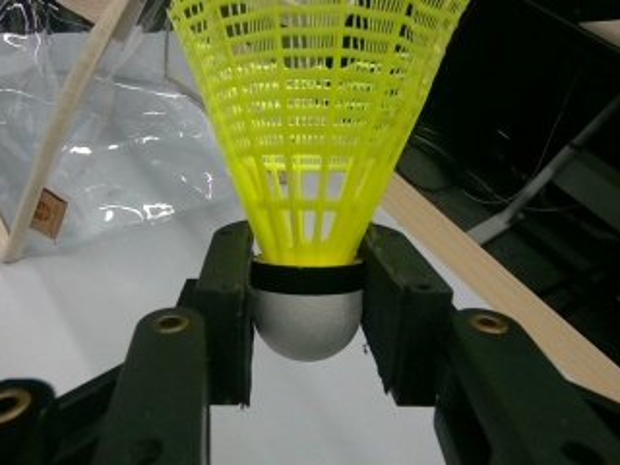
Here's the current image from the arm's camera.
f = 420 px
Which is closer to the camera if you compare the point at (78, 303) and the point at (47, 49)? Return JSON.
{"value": "point at (78, 303)"}

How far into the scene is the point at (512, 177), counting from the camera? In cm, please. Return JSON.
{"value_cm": 185.6}

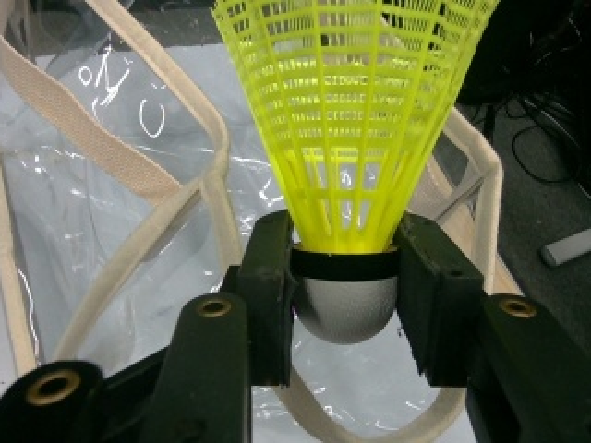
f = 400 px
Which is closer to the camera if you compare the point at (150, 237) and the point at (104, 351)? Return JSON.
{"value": "point at (150, 237)"}

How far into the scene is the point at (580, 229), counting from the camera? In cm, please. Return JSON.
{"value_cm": 131.2}

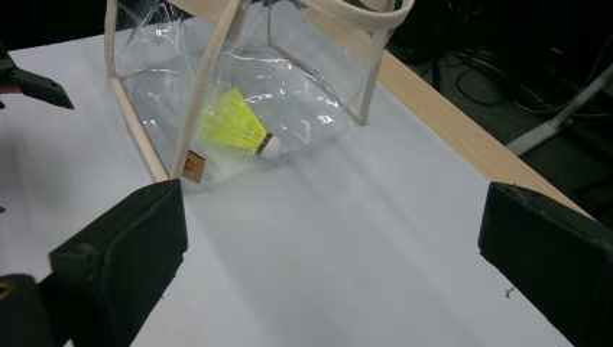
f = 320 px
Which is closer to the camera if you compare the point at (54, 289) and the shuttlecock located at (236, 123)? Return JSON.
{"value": "point at (54, 289)"}

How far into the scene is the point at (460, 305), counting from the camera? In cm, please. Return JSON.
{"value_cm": 27.6}

